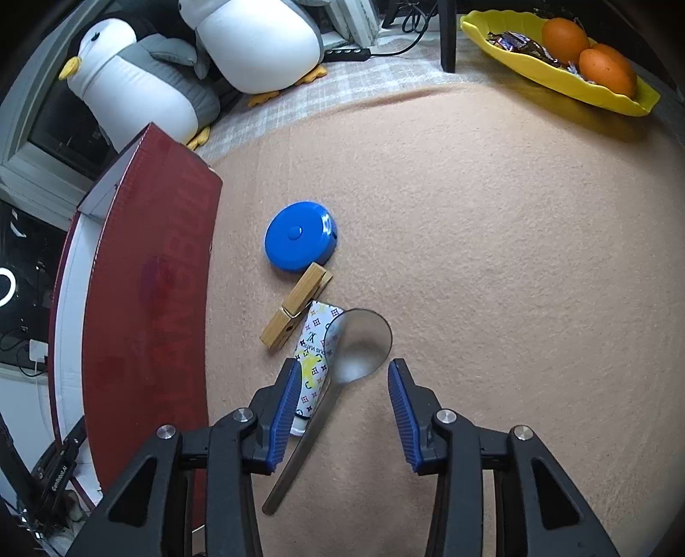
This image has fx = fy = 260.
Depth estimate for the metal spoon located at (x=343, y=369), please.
144 millimetres.
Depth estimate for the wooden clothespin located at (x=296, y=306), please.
156 millimetres.
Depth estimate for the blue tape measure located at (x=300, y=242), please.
165 millimetres.
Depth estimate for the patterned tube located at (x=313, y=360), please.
149 millimetres.
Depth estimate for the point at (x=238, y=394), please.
169 millimetres.
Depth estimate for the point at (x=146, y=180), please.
136 millimetres.
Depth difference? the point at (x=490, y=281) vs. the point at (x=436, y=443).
69 millimetres.
